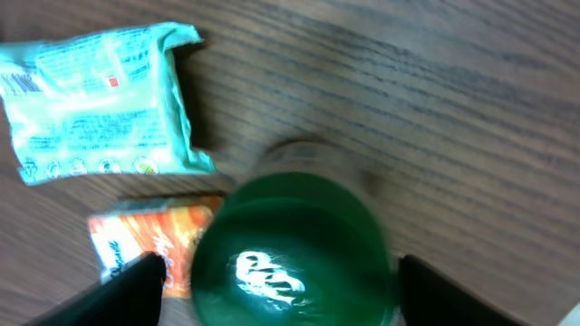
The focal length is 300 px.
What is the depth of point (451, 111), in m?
0.147
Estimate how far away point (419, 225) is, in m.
0.165
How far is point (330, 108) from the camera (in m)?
0.155
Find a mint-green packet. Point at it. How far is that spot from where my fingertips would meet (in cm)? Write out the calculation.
Where the fingertips would meet: pixel (286, 269), depth ≈ 9.5 cm
Mint-green packet: pixel (91, 93), depth ≈ 14.8 cm
Ahead = object depth - fingertip depth = 14.8 - 9.5 = 5.3 cm
Right of the fingertips ≈ -9.9 cm
Down from the fingertips ≈ -7.0 cm
Total distance = √(ahead² + right² + down²) = √(5.3² + (-9.9)² + (-7.0)²) = 13.2 cm
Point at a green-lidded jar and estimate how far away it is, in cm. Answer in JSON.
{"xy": [293, 266], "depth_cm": 8.0}
